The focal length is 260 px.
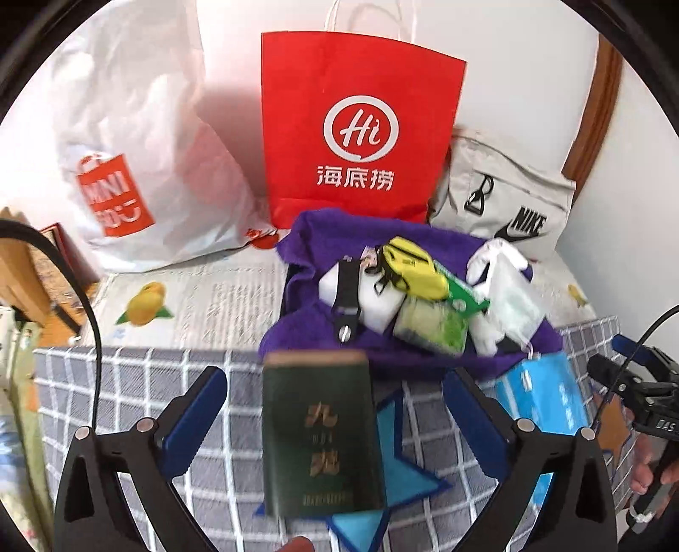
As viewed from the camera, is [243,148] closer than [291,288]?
No

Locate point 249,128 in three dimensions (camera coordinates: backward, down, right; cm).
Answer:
(-33.9, -26.6, -13.6)

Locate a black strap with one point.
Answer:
(348, 286)

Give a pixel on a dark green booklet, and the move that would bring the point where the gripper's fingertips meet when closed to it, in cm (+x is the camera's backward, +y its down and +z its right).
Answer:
(321, 433), offset (-2.1, 5.5, -0.9)

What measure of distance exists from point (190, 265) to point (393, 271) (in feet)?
0.840

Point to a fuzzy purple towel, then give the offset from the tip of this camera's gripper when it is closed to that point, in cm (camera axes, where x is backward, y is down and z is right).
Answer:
(382, 229), offset (-21.3, -12.3, 6.5)

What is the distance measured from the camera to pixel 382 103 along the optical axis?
8.90 inches

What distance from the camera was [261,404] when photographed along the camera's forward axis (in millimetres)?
211

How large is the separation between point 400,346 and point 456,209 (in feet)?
0.767

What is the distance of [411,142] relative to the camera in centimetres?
26.3

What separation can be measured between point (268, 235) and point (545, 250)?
1.691 feet

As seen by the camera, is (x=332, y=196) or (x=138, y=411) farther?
(x=332, y=196)

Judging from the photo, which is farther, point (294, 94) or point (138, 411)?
point (294, 94)

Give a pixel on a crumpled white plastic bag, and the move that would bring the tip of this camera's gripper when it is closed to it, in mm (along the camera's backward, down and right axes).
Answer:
(140, 140), offset (-20, -170, -171)

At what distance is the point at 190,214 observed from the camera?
0.787ft

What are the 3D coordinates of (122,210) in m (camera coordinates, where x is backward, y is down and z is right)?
(-0.191, -0.087, -0.218)

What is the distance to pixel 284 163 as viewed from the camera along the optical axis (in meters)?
0.287

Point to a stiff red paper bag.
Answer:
(361, 123)

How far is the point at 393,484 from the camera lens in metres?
0.179

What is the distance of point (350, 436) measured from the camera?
15.3cm

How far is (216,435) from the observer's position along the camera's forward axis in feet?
0.602

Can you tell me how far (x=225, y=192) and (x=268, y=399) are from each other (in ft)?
0.767

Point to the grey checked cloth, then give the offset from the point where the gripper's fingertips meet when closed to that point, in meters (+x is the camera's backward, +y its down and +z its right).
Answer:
(140, 382), offset (-0.061, 0.051, -0.189)
